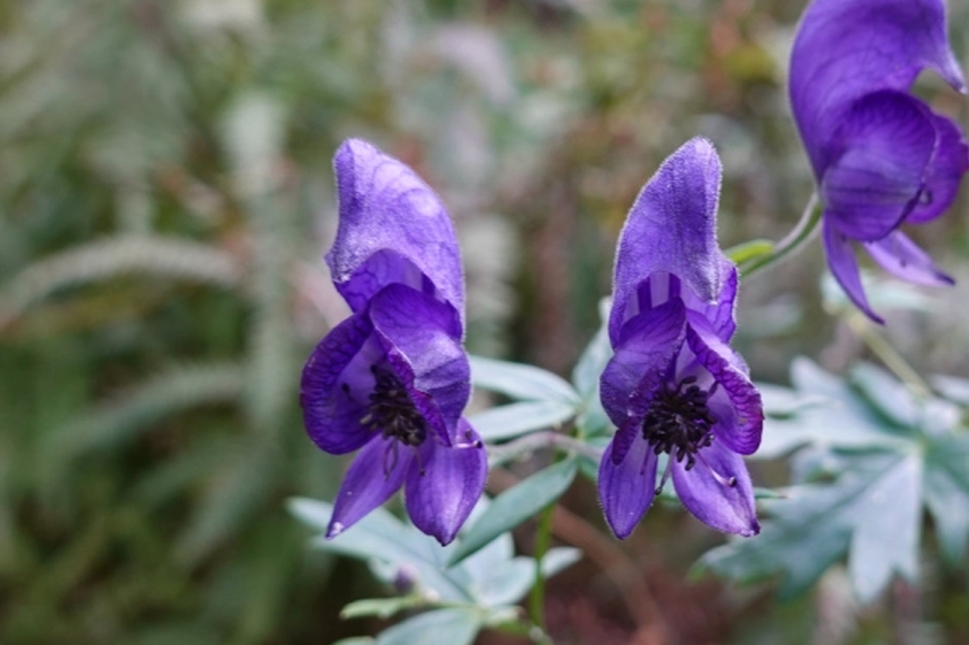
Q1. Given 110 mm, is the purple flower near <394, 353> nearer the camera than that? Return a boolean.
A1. false

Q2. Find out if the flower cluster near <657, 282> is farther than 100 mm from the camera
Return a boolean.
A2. true

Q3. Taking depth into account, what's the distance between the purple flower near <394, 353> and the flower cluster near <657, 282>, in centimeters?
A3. Roughly 2.5 cm in a straight line.

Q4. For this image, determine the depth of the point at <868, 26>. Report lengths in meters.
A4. Roughly 0.193 m from the viewpoint.

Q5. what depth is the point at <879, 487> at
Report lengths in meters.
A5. Looks like 0.205 m.

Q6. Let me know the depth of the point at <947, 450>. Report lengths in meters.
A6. Around 0.211 m.

